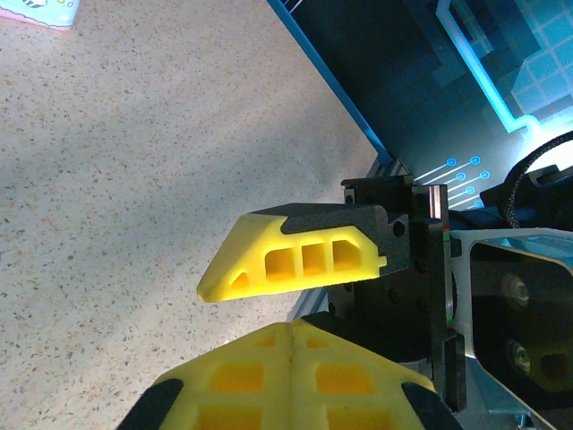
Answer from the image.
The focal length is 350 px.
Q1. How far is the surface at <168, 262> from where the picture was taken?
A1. The camera is 316mm from the surface at <168, 262>.

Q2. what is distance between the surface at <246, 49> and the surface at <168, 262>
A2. It comes to 361mm.

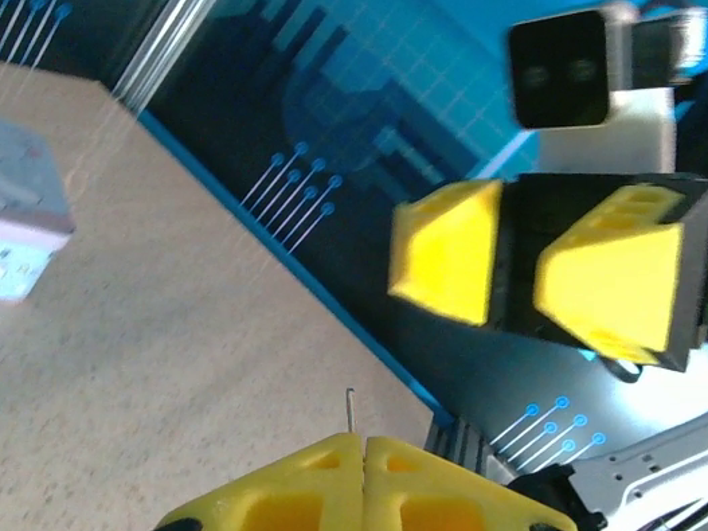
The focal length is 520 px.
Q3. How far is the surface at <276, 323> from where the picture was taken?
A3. The camera is 625mm from the surface at <276, 323>.

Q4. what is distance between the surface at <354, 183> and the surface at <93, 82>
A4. It comes to 417mm.

